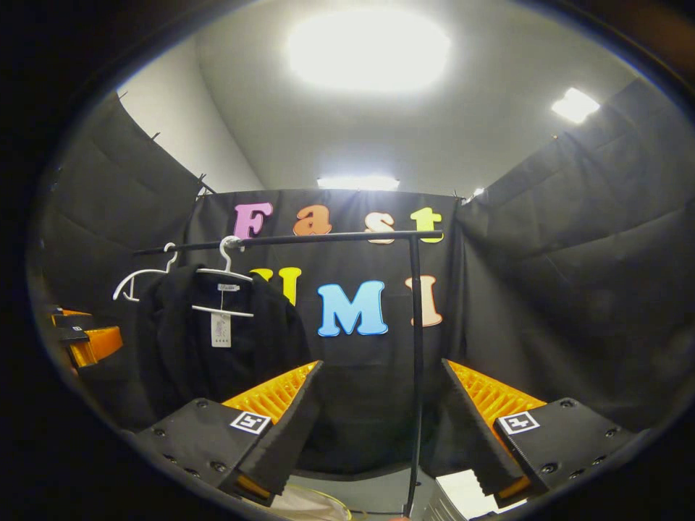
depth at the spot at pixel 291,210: 54.7 inches
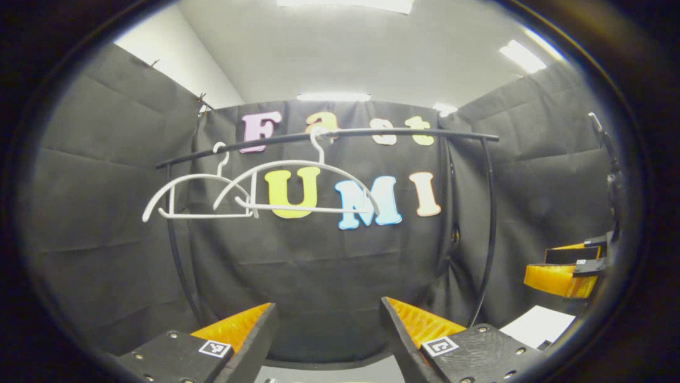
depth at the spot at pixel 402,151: 46.0 inches
